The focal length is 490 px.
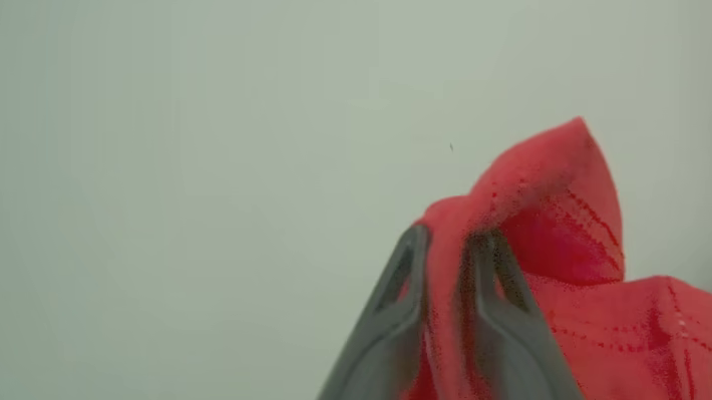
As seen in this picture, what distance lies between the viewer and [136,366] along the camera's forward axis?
0.56m

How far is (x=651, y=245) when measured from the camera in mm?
691

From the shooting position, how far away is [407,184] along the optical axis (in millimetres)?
588

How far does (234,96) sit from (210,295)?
0.710ft

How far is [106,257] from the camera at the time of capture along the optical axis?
534 mm

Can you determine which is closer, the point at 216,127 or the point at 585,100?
the point at 216,127

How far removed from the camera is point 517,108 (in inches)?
23.62

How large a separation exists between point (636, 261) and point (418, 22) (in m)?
0.49

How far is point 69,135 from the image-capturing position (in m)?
0.51

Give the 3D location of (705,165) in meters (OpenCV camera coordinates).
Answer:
(0.558, -0.058, 0.689)

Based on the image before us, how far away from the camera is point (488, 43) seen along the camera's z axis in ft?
1.88

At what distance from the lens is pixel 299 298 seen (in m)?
0.58

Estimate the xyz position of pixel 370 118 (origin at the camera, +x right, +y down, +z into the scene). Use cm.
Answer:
(1.9, -9.3, 56.3)

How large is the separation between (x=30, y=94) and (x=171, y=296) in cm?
23.0

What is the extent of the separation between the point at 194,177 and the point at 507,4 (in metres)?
0.41

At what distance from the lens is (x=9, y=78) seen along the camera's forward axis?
0.48 m

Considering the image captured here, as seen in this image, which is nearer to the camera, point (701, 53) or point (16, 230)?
point (16, 230)

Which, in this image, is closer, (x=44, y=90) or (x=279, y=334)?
(x=44, y=90)

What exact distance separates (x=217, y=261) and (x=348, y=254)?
0.14m

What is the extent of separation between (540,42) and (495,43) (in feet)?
0.21

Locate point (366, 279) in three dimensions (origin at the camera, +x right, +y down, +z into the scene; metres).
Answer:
(0.015, 0.096, 0.598)
